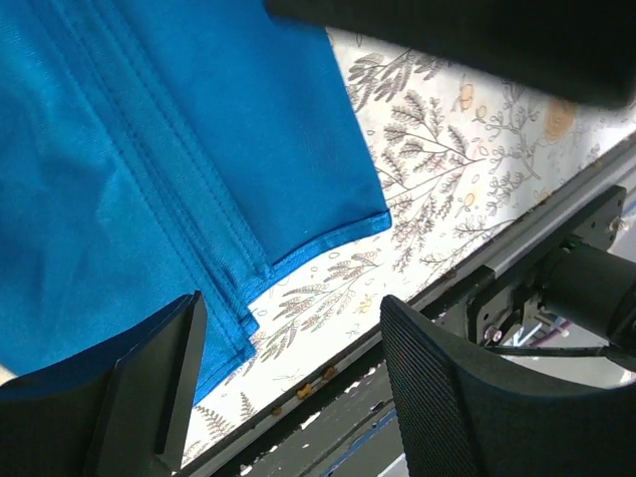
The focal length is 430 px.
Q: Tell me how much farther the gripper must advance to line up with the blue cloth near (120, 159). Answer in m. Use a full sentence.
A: Along where the gripper points, the separation between its tips and the blue cloth near (120, 159) is 0.033 m.
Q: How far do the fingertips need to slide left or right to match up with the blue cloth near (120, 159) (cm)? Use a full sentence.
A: Measured left/right from the fingertips, the blue cloth near (120, 159) sits 5.7 cm left.
